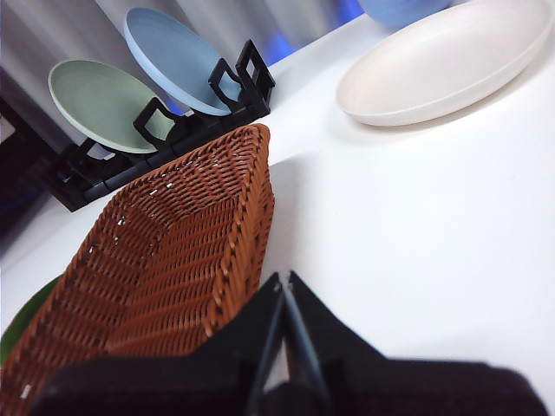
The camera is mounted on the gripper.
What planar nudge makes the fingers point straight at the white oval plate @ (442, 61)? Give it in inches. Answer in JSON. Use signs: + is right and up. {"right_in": 6.4, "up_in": 2.6}
